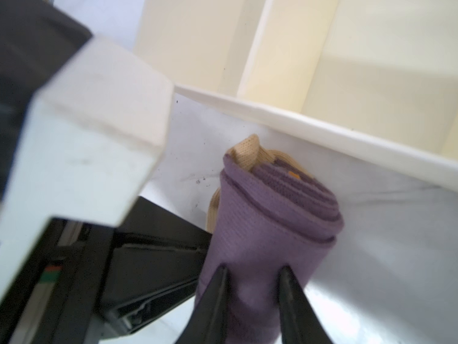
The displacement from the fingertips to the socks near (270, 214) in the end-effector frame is 9 millimetres to the right, 31 millimetres up and 5 millimetres forward.
